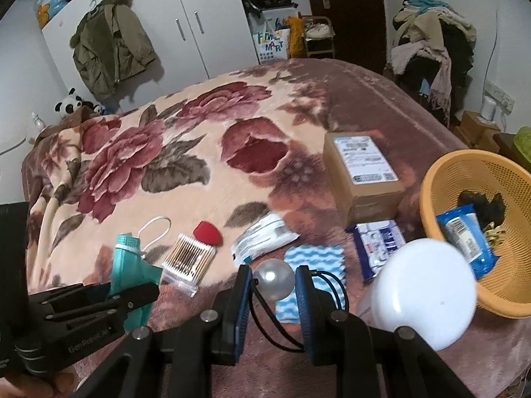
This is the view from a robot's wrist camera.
What sign is the tub at (422, 290)'s horizontal offset from centre if rightward counts as positive, negative or positive?
Positive
Suppose the image is cut down the middle and the two halves trade places. Would the part of the box at (364, 169) then sit in the right-hand half?
No
Rebuilding this photo as paper cutout layers, should the wipes packet at (263, 238) be placed behind the pearl bead at (274, 279)?
Yes
Suppose the tub at (422, 290) and a cup placed at the exact middle of the image trade positions. Which way does the cup travel, left or right?
Right
Looking at the front of a transparency of this image, is the pearl bead at (274, 279) on the left or right of the cotton swabs at (188, 259)?
Right
Which way should the tissue pack at (378, 242) be pushed to move it toward the middle of the photo, right or left?
Left
